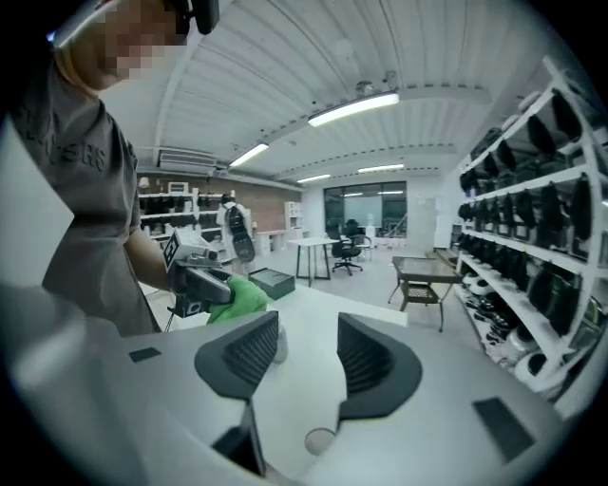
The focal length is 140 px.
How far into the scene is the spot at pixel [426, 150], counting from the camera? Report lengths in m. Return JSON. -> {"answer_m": 2.49}
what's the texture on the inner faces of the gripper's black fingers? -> they're covered in raised ridges.
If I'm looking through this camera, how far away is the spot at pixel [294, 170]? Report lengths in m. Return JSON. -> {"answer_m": 4.70}
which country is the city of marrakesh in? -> marrakesh is in morocco.
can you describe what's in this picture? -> it's a fisheye view from a gripper over a white table, with a person in a dark t-shirt holding another gripper-like device on the left and a bright room with shelves, tables and an office chair behind.
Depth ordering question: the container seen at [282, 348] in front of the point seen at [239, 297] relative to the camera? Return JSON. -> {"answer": false}
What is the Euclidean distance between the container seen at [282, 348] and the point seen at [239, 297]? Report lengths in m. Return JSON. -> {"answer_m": 0.24}
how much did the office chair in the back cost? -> can't tell from the photo
